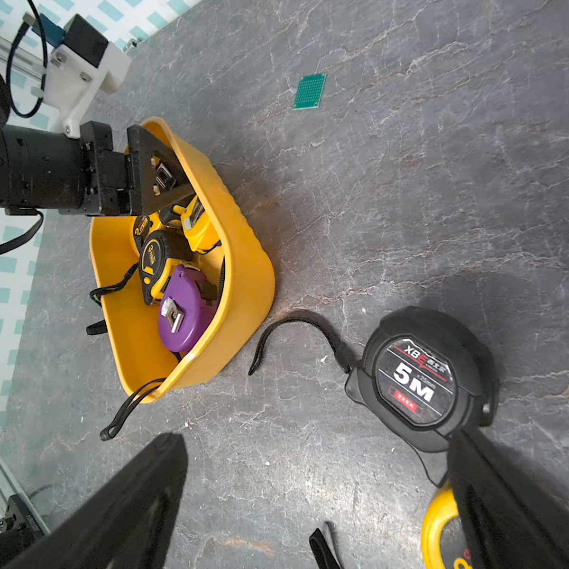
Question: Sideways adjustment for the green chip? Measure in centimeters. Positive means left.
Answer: +1

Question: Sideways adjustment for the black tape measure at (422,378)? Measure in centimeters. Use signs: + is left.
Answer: -5

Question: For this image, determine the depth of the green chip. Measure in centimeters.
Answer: 29

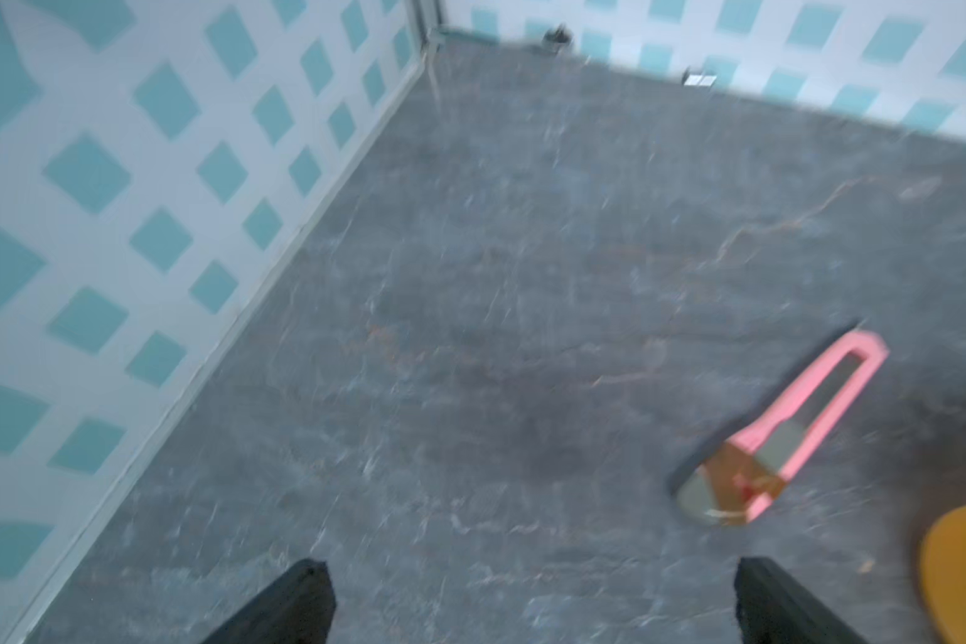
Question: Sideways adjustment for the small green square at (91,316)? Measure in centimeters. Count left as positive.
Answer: +26

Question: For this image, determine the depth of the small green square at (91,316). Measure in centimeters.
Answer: 25

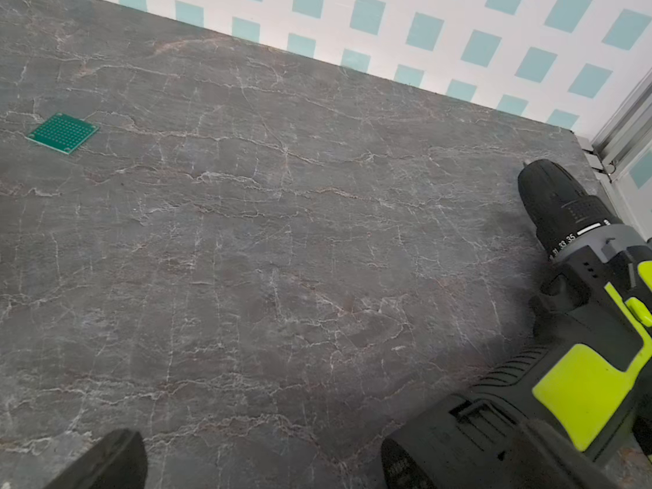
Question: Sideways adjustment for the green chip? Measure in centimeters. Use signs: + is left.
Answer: +18

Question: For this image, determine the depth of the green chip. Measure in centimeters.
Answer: 26

